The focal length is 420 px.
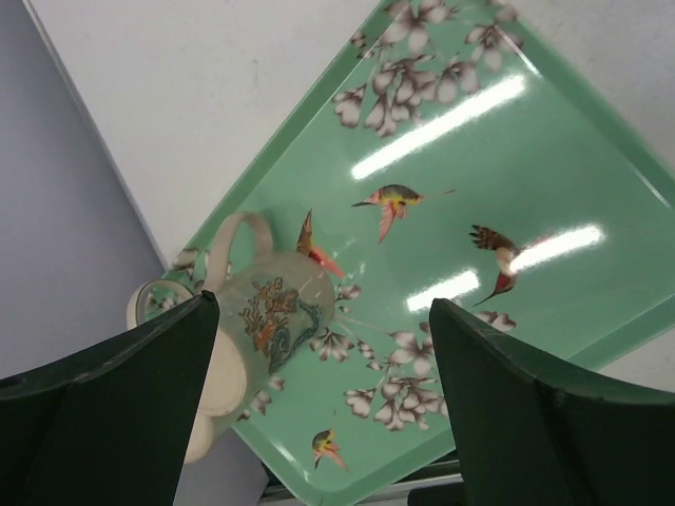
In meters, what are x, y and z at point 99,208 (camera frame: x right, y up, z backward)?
(-0.254, 0.054, -0.444)

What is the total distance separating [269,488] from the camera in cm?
50.2

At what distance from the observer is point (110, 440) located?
0.271 ft

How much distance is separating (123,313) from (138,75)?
237mm

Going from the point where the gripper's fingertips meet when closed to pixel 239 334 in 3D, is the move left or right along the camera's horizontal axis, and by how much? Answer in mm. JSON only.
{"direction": "left", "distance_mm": 56}

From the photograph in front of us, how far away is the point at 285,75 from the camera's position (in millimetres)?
346

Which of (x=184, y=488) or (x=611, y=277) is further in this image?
(x=184, y=488)

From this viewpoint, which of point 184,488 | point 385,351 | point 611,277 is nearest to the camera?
point 611,277

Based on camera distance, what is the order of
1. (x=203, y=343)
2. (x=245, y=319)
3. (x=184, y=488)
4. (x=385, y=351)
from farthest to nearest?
(x=184, y=488), (x=385, y=351), (x=245, y=319), (x=203, y=343)

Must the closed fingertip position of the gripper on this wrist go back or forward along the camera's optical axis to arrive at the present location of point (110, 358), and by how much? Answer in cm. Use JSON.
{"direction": "back", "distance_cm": 6.1}

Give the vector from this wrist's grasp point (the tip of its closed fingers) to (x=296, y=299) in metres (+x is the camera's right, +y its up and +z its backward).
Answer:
(-0.025, -0.016, -0.176)

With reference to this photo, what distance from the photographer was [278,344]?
11.61 inches

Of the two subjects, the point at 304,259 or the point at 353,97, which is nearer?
the point at 353,97

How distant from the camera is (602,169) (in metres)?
0.284

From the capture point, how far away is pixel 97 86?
0.412 metres

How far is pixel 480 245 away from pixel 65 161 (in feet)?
1.377

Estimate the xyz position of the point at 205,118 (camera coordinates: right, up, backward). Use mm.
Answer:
(-120, 129, -381)

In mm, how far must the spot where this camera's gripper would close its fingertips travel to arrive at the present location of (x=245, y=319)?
139

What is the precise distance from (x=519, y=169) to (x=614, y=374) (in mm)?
177

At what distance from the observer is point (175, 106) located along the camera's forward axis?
15.31 inches

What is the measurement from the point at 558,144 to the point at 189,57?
0.317 metres

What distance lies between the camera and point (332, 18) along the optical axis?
322 millimetres

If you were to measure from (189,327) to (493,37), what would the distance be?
0.283 meters

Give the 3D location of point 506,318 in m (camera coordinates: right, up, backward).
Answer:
(0.138, -0.049, -0.333)

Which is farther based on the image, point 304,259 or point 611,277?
point 304,259

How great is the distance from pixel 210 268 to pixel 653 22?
332 millimetres

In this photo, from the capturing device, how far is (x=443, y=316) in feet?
0.426
